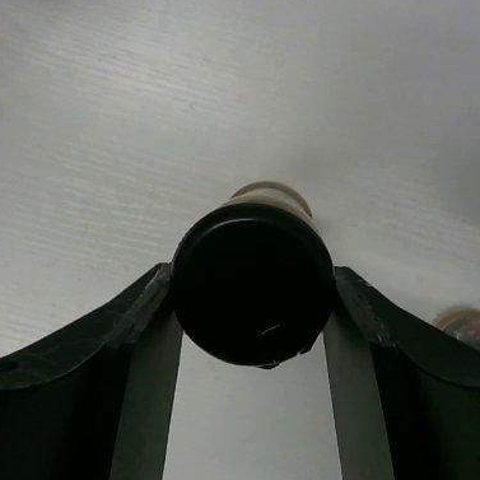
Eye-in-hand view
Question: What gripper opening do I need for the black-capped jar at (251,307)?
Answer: Roughly 1.6 inches.

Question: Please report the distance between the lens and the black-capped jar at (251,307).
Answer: Roughly 4.8 inches.

